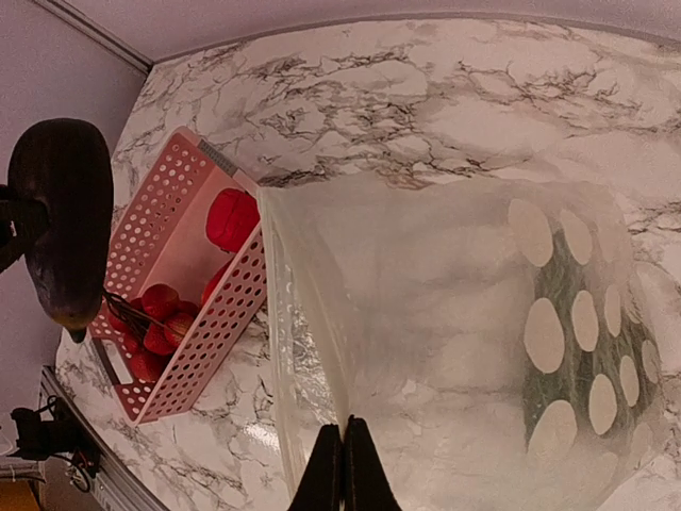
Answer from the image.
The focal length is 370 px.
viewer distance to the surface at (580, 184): 26.4 centimetres
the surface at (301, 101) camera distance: 42.7 centimetres
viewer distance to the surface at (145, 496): 40.8 centimetres
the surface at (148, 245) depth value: 46.0 centimetres
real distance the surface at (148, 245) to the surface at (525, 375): 46.6 centimetres
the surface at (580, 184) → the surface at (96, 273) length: 37.0 centimetres
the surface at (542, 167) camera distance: 28.4 centimetres
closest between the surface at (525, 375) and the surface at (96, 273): The surface at (96, 273)
